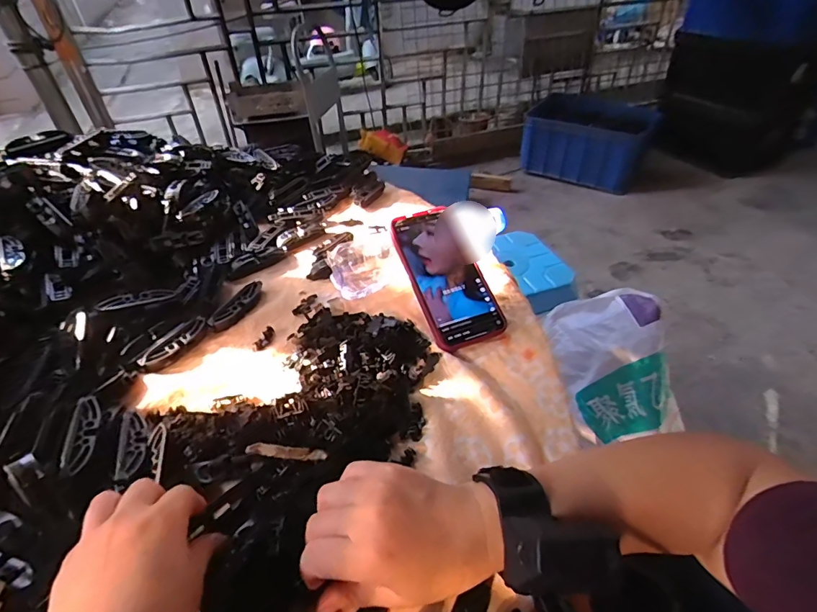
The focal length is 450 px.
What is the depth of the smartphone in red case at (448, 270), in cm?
47.6
